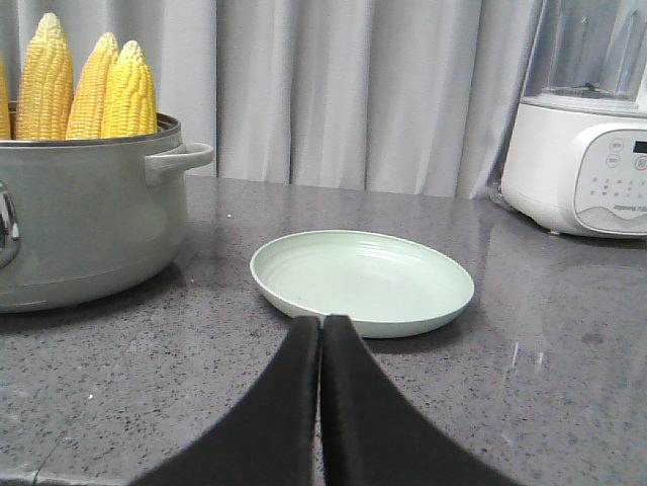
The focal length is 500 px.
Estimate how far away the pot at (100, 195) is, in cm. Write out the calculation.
Real size ~ 12.0 cm
Edges: (91, 139), (117, 290)
Size in pixels = sqrt((117 - 91)**2 + (290 - 139)**2) = 153 px
Distance = focal length * real size / size in pixels = 500 * 12.0 / 153 = 39.2 cm
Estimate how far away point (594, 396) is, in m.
0.350
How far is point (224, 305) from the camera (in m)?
0.430
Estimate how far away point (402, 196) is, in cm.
84.6
